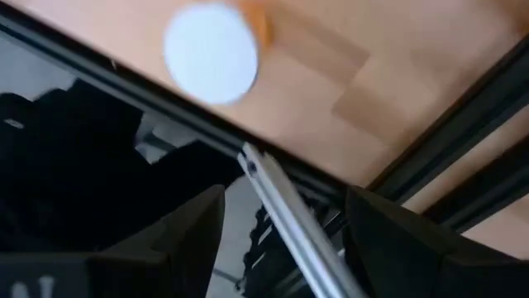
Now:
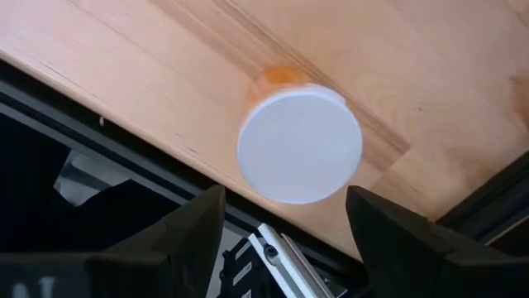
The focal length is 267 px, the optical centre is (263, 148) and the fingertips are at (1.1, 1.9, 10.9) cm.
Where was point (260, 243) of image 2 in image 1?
[245, 160]
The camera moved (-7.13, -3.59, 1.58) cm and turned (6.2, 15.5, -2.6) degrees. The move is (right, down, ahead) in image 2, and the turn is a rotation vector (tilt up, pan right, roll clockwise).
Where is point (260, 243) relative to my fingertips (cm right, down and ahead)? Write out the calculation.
In image 1: (245, 160)
Lens distortion: small
With the camera's turn undone = (245, 160) rotated by (-6.2, -15.5, 2.6) degrees = (167, 188)
Parallax in x = 167 - 260 = -93 px
Pixels from centre = 167 - 263 = -96 px
Depth = (focal length · move right - pixels from centre · move ahead) / parallax = (267 · (-7.13) - (-96) · 1.58) / (-93) = (-1903.71 - (-151.68)) / (-93) = -1752.03 / (-93) = 18.8 cm
Right of the camera = (x - centre x) · depth / focal length = (260 - 263) · 18.8 / 267 = -0.2 cm
Down from the camera = (y - centre y) · depth / focal length = (243 - 148) · 18.8 / 267 = 6.7 cm
From the fingertips = (right, down, depth) - fingertips = (-0.2, 6.7, 18.8) - (1.1, 1.9, 10.9) = (-1.3, 4.8, 7.9) cm
Between the fingers? no
